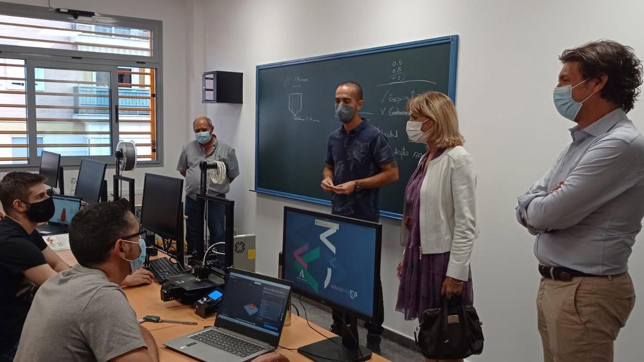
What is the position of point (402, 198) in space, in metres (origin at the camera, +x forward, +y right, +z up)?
(3.47, 0.55, -0.12)

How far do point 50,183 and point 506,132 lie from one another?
4117mm

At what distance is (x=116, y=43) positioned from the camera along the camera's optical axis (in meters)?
5.86

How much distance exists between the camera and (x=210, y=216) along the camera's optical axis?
4.96m

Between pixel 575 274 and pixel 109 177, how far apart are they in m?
5.36

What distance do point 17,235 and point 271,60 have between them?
121 inches

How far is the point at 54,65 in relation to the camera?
5523 millimetres

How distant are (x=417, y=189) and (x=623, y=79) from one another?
951 mm

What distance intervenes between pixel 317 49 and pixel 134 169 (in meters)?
2.93

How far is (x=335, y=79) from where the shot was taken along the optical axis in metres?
4.02

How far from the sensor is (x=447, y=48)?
3158 mm

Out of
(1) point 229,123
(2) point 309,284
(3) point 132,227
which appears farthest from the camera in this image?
(1) point 229,123

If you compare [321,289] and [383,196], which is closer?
[321,289]

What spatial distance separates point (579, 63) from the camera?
1.82 meters

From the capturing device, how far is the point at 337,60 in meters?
4.00

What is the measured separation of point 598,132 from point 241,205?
405cm

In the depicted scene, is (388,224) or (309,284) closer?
(309,284)

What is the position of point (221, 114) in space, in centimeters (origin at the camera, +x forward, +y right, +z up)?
(568, -112, 74)

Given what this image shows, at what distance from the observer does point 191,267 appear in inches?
103

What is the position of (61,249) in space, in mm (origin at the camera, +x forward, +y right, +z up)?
(3270, -1672, -438)

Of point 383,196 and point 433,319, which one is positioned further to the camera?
point 383,196

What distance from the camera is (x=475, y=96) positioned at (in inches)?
120

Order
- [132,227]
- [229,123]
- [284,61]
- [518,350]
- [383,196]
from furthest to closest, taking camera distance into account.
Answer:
1. [229,123]
2. [284,61]
3. [383,196]
4. [518,350]
5. [132,227]
